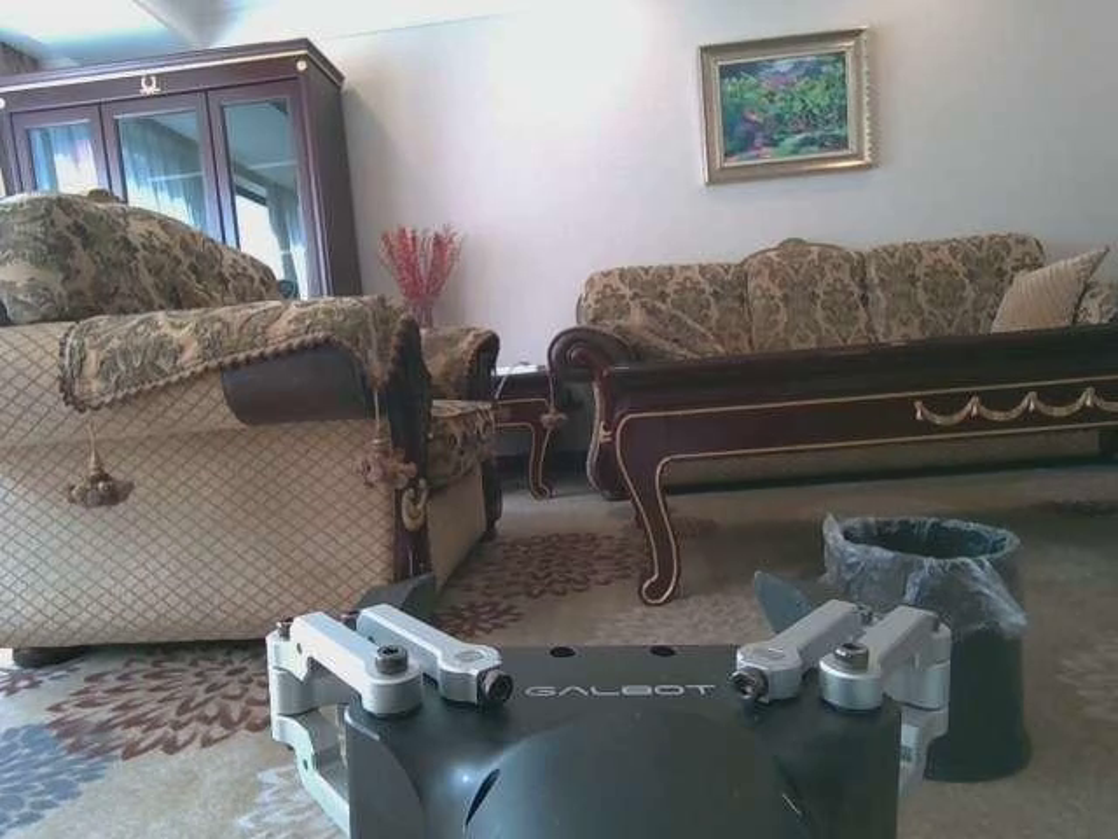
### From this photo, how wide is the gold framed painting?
About 769 mm.

